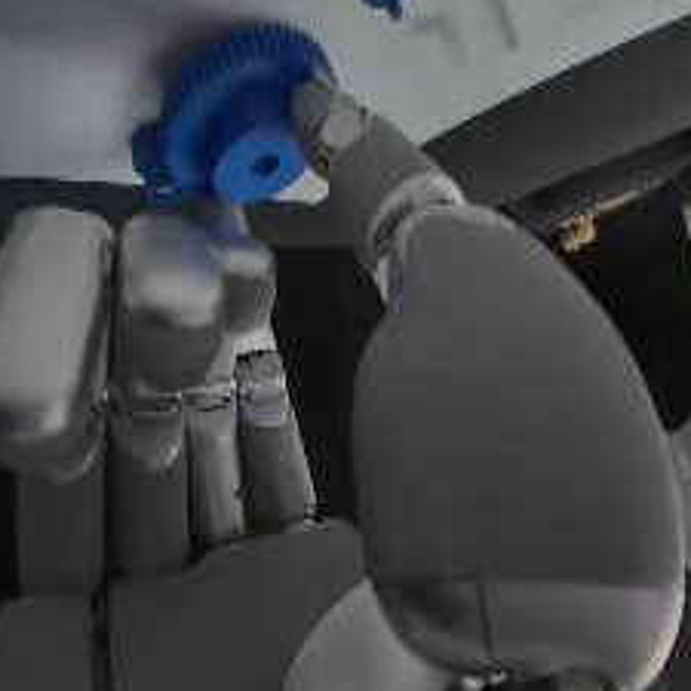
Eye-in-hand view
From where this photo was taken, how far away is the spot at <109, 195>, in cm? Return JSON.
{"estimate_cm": 17.2}
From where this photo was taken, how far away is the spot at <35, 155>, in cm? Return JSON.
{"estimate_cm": 11.4}
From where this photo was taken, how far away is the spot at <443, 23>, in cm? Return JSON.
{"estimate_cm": 12.6}
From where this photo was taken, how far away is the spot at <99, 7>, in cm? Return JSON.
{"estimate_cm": 7.4}
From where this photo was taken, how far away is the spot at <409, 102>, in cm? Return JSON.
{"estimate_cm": 18.3}
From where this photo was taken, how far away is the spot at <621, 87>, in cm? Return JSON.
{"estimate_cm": 24.0}
